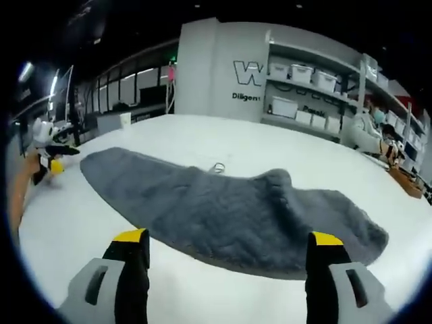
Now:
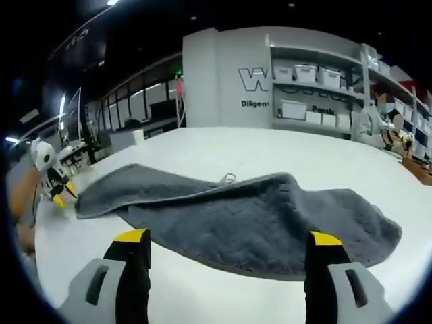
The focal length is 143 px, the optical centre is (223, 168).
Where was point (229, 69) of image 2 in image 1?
[224, 61]
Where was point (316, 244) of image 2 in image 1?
[317, 243]
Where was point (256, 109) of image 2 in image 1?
[246, 102]
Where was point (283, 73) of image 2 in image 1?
[279, 71]
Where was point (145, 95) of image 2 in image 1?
[136, 79]
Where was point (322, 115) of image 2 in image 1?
[312, 115]
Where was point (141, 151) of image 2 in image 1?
[128, 135]
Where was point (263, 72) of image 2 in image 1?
[258, 67]
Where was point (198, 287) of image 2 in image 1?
[188, 284]
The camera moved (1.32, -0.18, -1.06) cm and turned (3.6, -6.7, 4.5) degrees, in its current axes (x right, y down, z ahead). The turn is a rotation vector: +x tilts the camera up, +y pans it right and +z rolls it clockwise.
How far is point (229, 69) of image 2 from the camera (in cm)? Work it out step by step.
In image 1: (224, 61)
Lens distortion: too large to triangulate
Depth ≈ 218.5 cm
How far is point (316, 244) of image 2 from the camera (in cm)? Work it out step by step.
In image 1: (317, 243)
Lens distortion: too large to triangulate
Depth ≈ 7.3 cm
